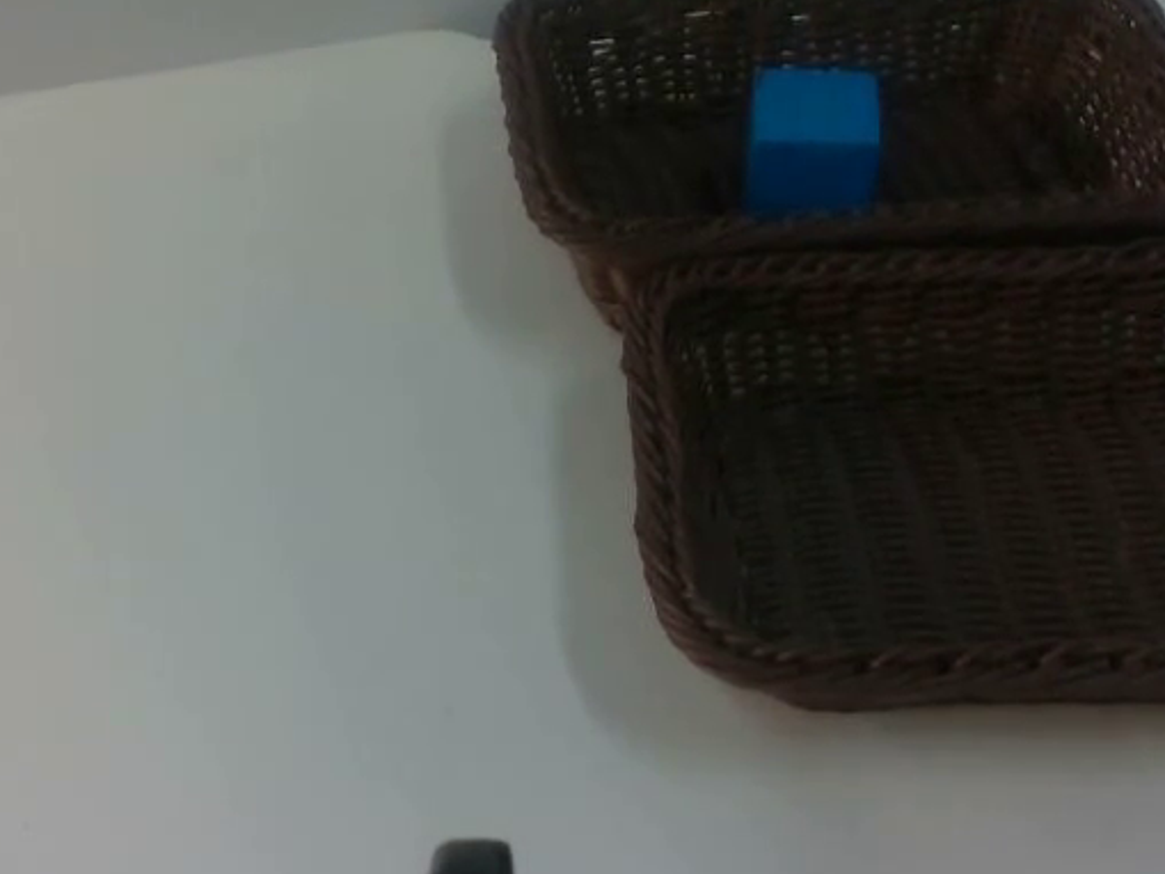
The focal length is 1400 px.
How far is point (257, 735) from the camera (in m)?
0.464
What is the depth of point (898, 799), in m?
0.444
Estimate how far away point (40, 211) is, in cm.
65.2
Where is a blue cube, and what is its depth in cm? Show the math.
Position in the image: (813, 117)
Edges: (749, 142), (880, 142)
Apparent size = 880 - 749 = 131 px
True size: about 5.1 cm
Distance from the camera = focal length * true size / apparent size = 1400 * 5.1 / 131 = 54.5 cm
